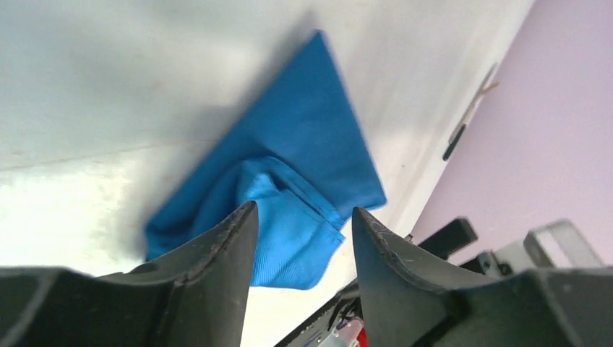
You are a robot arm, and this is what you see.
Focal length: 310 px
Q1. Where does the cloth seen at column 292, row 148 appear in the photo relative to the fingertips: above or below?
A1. Above

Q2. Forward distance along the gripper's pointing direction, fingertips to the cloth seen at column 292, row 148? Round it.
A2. 0.07 metres

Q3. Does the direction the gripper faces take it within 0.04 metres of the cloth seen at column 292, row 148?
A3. Yes

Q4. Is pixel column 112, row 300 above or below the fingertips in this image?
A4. Below

